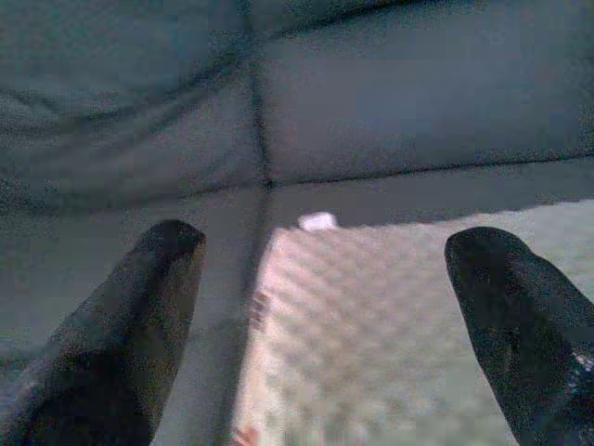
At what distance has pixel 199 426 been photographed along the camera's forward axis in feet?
1.087

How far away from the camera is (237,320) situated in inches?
16.80

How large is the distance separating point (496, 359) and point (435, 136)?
555 mm

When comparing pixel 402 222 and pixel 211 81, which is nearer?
pixel 402 222

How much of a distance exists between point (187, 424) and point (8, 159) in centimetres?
57.5

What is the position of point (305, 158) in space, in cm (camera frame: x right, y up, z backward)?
(0.7, 10.7, -62.9)

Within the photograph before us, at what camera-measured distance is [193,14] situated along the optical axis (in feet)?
1.852

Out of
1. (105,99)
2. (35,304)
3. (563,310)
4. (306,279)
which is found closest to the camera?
(563,310)

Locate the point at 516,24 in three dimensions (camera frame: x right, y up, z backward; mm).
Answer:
(319, 294, -553)

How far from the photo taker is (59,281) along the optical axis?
0.514 meters

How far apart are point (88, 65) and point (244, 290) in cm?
42.2

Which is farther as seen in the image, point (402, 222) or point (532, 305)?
point (402, 222)

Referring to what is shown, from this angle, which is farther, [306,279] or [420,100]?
[420,100]

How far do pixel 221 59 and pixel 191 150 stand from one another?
156 millimetres

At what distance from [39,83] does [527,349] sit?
71.8cm

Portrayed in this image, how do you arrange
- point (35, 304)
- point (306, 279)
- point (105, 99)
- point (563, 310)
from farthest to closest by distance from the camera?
point (105, 99), point (35, 304), point (306, 279), point (563, 310)

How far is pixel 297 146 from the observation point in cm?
63.0

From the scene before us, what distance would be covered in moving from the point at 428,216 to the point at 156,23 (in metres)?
0.484

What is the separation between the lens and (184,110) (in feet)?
2.019

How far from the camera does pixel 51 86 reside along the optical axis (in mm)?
576

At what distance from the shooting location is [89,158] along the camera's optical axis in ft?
2.027

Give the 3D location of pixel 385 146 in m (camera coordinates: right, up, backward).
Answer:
(0.132, 0.120, -0.593)

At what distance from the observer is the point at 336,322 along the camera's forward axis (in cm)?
30.1
